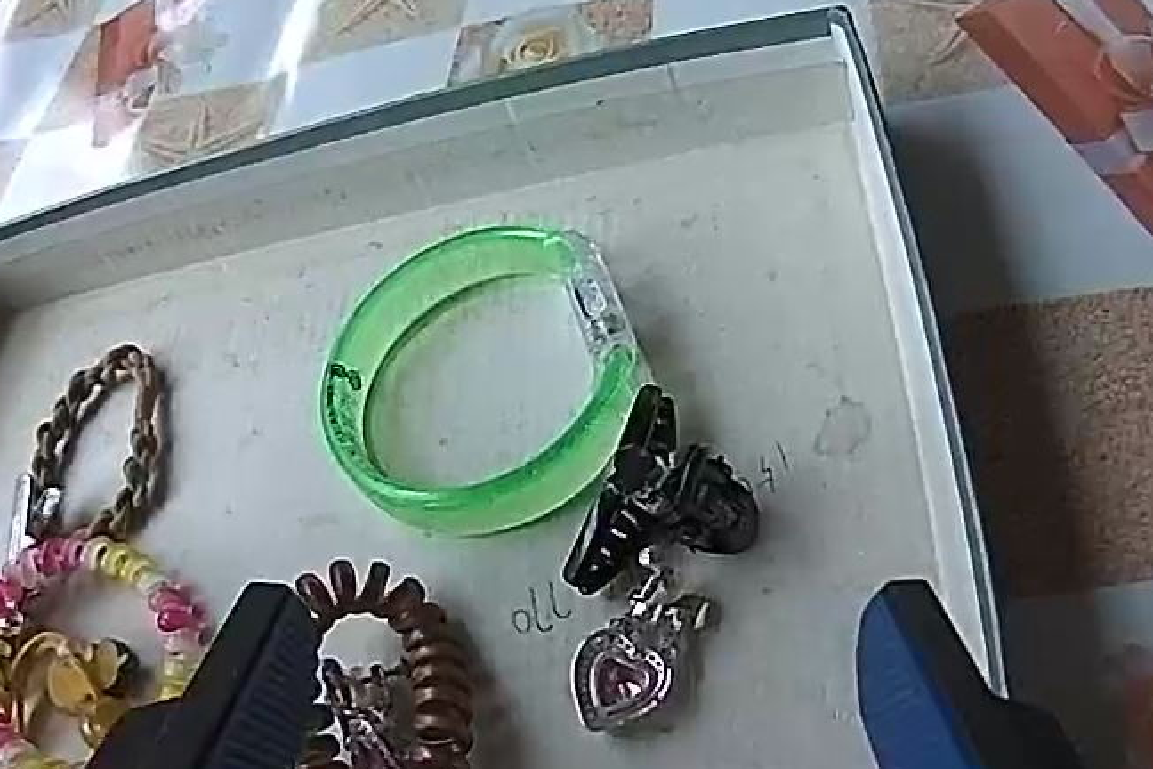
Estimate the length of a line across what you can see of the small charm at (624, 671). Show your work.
Actual span ~ 3.2 cm
Edges: (587, 729), (680, 588)
Span in the image = sqrt((680 - 587)**2 + (729 - 588)**2) = 169 px
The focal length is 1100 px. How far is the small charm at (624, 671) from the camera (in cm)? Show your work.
Distance from the camera = focal length * actual span / span in the image = 1100 * 3.2 / 169 = 20.8 cm
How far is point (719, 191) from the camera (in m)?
0.263
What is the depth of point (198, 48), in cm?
38.9
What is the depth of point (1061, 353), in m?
0.212
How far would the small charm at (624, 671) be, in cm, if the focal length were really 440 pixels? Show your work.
Distance from the camera = focal length * actual span / span in the image = 440 * 3.2 / 169 = 8.3 cm
